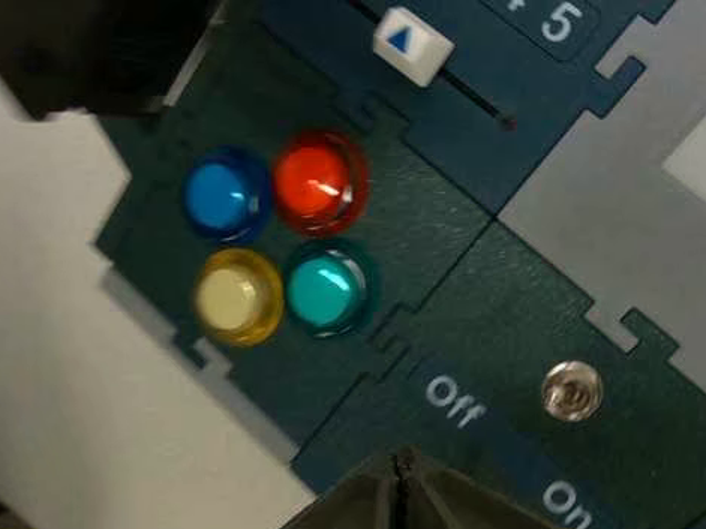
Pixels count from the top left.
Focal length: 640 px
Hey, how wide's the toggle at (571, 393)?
About 17 millimeters.
